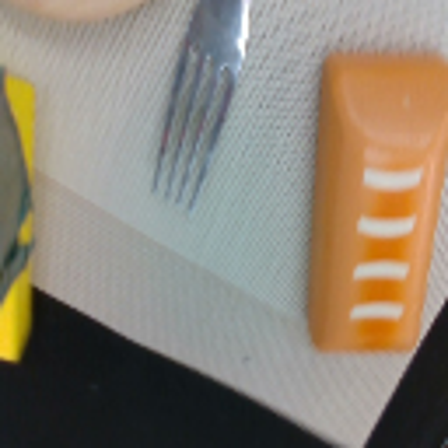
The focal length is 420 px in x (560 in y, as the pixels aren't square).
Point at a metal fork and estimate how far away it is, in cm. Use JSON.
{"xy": [197, 103], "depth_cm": 17.4}
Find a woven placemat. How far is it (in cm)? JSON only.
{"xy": [176, 264], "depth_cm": 19.9}
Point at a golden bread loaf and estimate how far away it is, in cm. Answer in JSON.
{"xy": [379, 201], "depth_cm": 16.3}
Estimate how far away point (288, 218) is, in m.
0.194
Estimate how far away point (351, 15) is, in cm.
16.7
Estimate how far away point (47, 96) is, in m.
0.171
